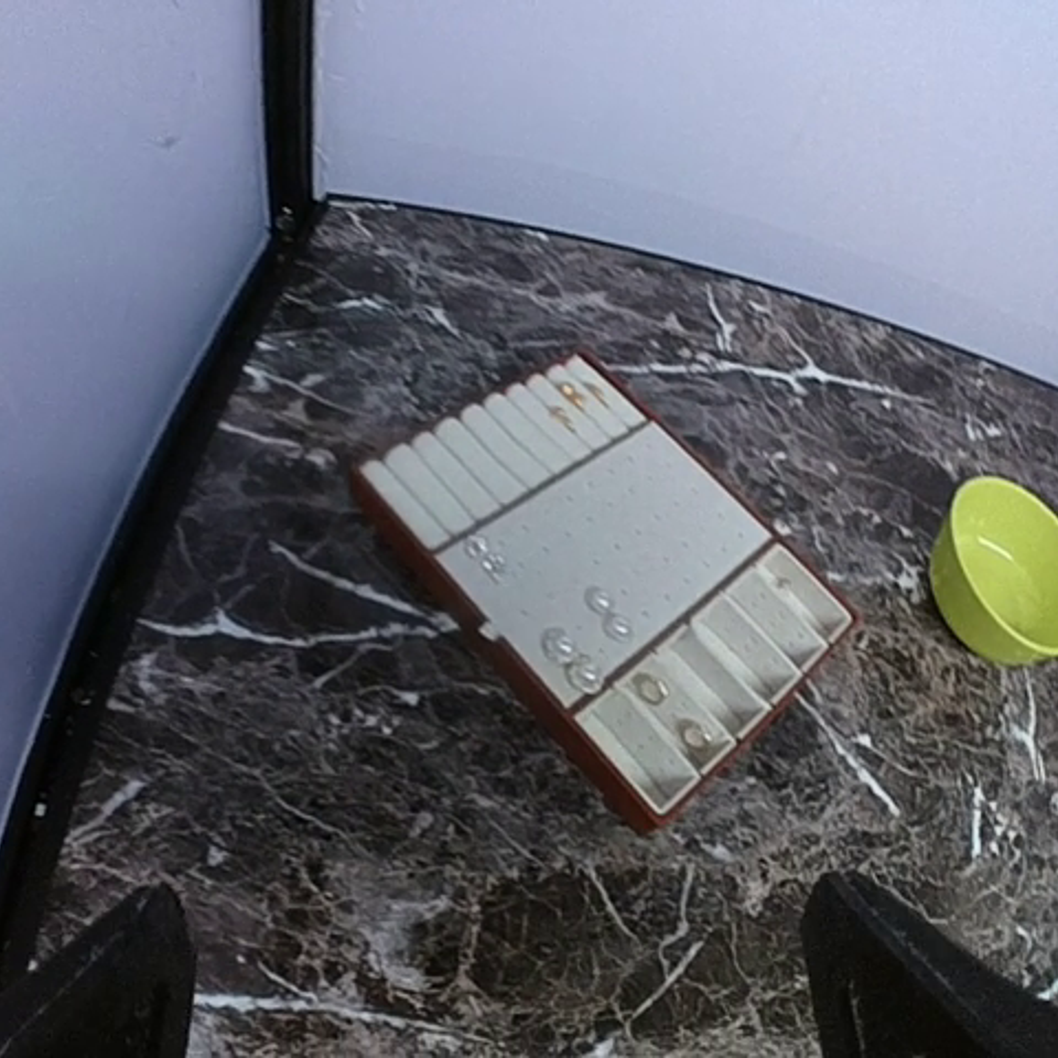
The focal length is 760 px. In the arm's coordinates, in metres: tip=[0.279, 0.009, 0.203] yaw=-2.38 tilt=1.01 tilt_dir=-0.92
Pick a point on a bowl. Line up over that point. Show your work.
Bowl: pixel (1010, 574)
Where the gripper would land: (413, 960)
Offset right in the image ~ 0.351 m
Offset up in the image ~ 0.182 m
Image right, in the arm's axes = (cos(yaw), sin(yaw)) = (cos(-2.38), sin(-2.38)) = (-0.724, -0.690)
Image up, in the arm's axes = (-sin(yaw), cos(yaw)) = (0.690, -0.724)
Move = offset right * image right + offset up * image up = 0.351 * (-0.724, -0.690) + 0.182 * (0.690, -0.724) = (-0.129, -0.374) m
Goal = tip + move = (0.279, 0.009) + (-0.129, -0.374) = (0.150, -0.365) m
Length of the move = sqrt((-0.129)**2 + (-0.374)**2) = 0.396 m
Already lined up (within 0.02 m)? 0.396 >= 0.02, so no
